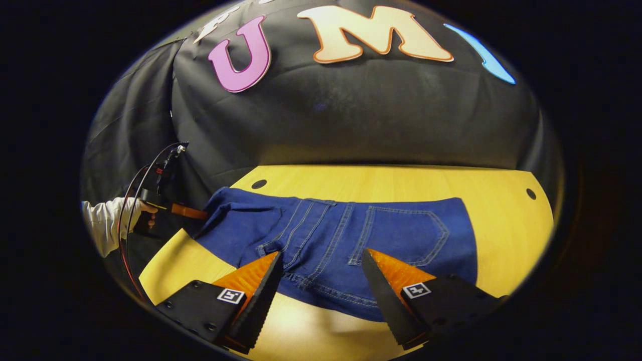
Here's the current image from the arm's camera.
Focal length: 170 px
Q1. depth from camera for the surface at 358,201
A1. 342 millimeters from the camera.

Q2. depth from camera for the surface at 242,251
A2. 257 millimeters from the camera.

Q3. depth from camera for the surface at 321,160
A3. 514 millimeters from the camera.

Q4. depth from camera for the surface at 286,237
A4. 254 millimeters from the camera.

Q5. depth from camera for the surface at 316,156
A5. 510 millimeters from the camera.

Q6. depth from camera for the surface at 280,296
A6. 171 millimeters from the camera.

